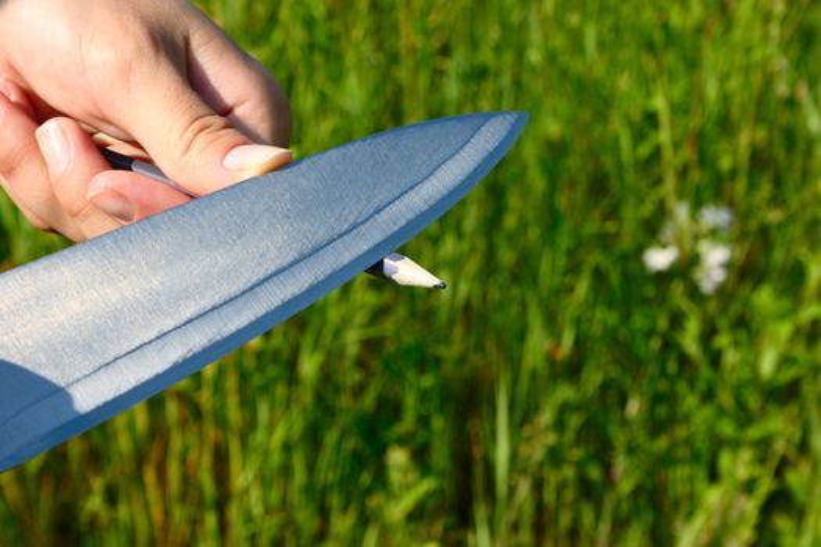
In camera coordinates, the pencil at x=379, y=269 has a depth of 58.6 cm.
